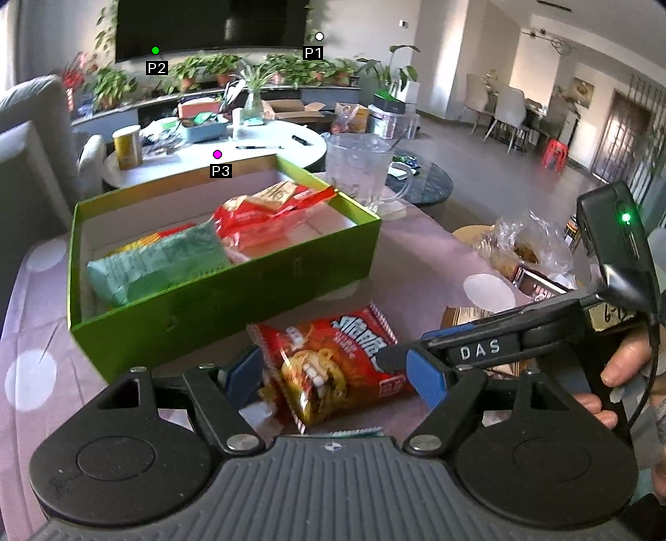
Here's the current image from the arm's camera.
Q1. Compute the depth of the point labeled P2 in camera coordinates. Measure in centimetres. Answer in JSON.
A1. {"answer_cm": 153.3}

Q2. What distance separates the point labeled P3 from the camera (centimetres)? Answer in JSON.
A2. {"answer_cm": 81.8}

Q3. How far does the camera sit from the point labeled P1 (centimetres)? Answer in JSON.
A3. {"answer_cm": 219.6}

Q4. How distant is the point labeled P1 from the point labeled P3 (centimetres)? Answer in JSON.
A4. {"answer_cm": 229.7}

